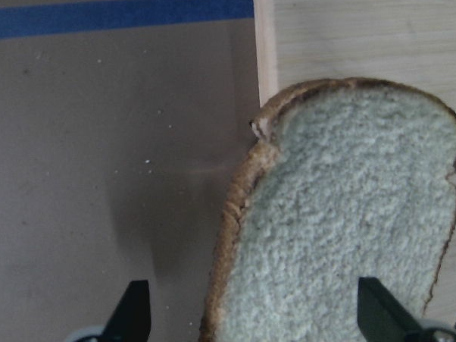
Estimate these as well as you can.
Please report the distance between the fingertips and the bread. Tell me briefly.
About 2.4 in.
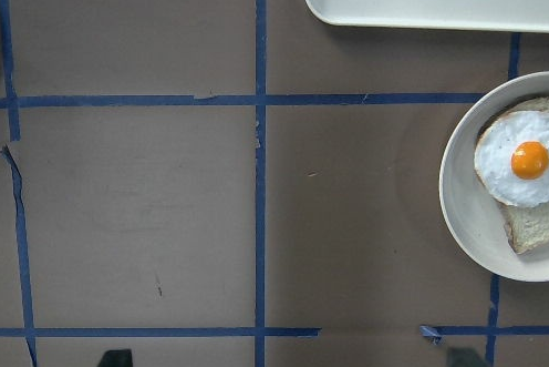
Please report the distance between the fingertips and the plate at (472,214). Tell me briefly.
About 15.8 in.
